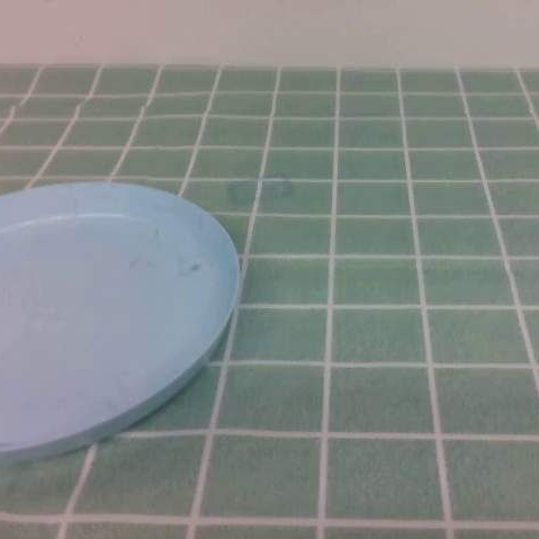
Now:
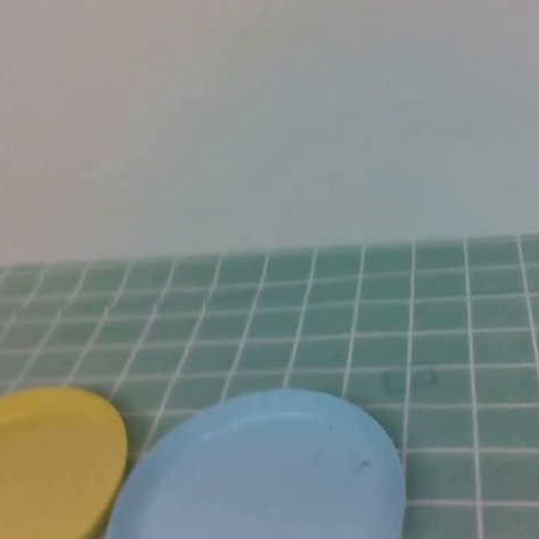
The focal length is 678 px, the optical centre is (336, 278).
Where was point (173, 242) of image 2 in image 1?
out of view
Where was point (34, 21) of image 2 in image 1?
out of view
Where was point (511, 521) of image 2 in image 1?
[365, 323]
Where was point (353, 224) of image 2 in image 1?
[209, 35]
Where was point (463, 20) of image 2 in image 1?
out of view
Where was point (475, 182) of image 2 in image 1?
out of view
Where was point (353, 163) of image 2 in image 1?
out of view
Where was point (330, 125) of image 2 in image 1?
out of view
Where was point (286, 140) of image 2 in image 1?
out of view
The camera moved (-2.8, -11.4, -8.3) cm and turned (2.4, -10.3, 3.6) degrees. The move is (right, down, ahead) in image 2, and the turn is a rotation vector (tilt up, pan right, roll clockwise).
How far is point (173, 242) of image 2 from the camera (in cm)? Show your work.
Same point in image 1: out of view, so can't triangulate
Depth by eye ~ 68.5 cm
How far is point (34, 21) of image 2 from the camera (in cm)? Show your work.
Same point in image 1: out of view, so can't triangulate
Depth by eye ~ 54.5 cm
